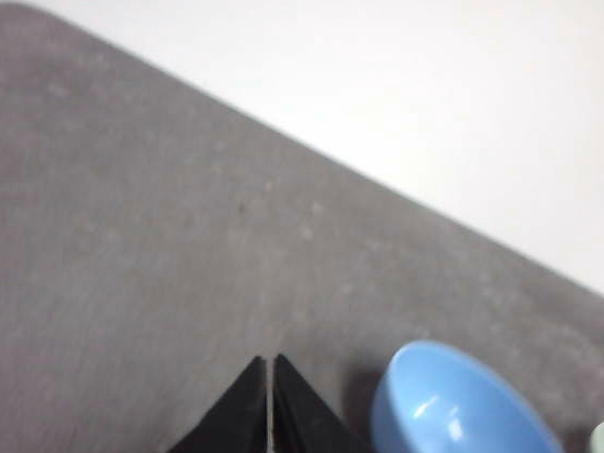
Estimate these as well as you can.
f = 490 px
1. As the gripper's camera sees it, which way, up or down, to aim at the blue bowl at pixel 469,436?
down
2. The blue bowl at pixel 469,436 is to the right of the end effector, true?
Yes
3. What is the remaining forward travel for the fingers to reach the blue bowl at pixel 469,436 in millimetres? Just the number.
174
